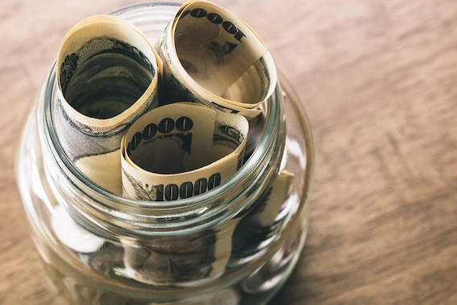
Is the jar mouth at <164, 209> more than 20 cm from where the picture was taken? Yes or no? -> Yes
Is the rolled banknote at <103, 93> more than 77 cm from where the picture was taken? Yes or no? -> No
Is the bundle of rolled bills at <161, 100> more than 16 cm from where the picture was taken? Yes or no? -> Yes
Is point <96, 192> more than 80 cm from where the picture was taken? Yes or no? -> No
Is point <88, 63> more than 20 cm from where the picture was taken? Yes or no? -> Yes
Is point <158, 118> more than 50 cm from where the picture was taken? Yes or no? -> No
